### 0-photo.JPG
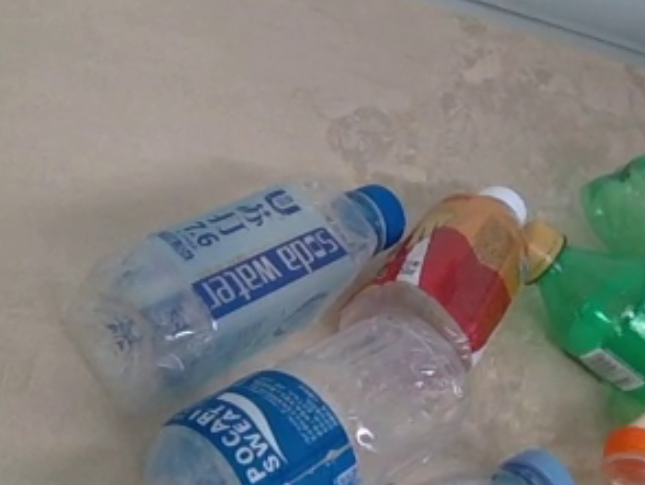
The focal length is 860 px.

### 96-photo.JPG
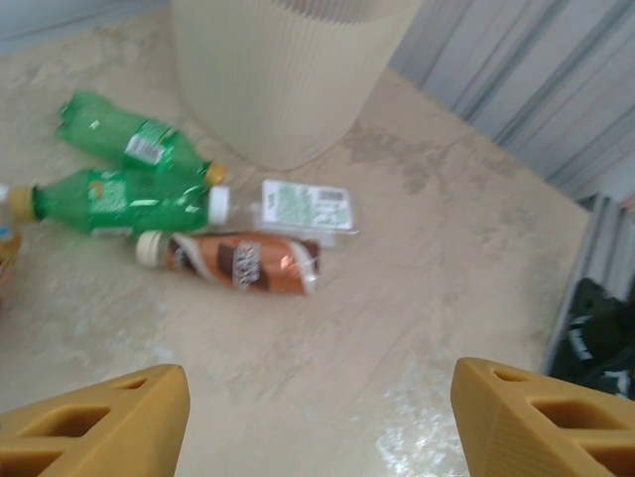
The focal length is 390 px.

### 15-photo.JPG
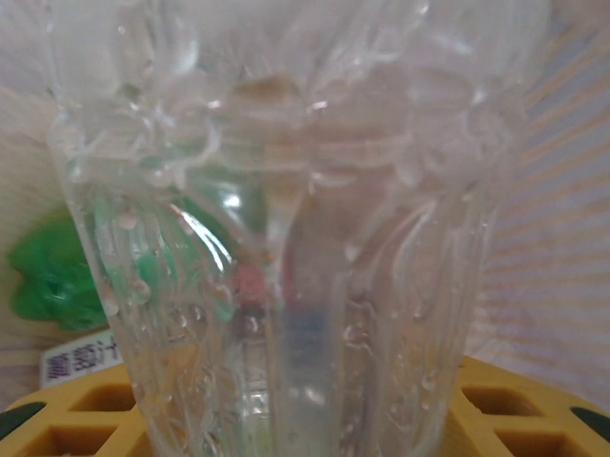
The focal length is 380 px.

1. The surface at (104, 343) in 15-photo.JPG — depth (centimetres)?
22.2 cm.
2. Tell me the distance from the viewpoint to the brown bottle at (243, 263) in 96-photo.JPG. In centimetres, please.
33.7 cm.
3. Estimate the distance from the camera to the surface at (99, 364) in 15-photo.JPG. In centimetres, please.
21.7 cm.
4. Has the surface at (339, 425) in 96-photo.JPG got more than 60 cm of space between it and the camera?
Nope.
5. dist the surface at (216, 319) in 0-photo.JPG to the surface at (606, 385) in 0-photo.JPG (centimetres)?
26.0 cm.
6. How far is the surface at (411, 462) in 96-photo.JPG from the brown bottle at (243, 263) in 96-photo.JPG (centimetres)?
22.9 cm.
